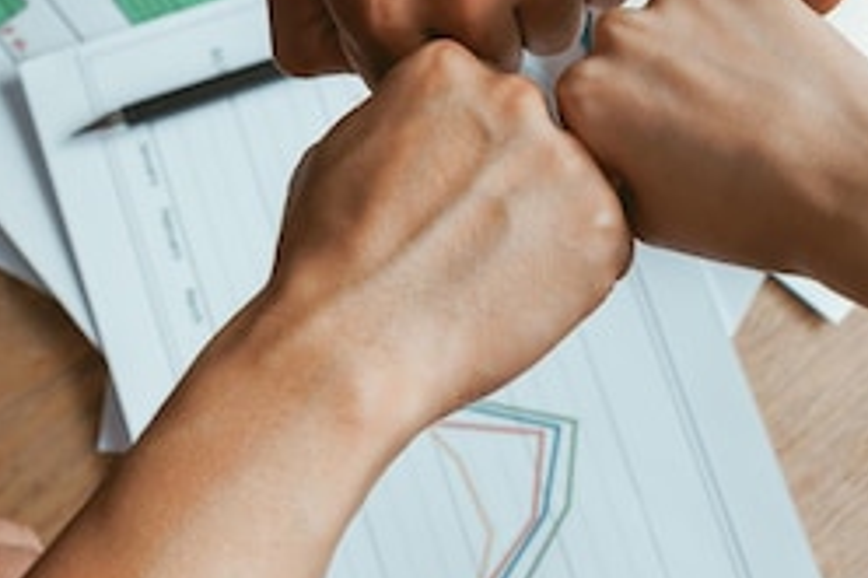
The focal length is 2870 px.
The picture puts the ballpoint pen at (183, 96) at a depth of 102.9 cm.
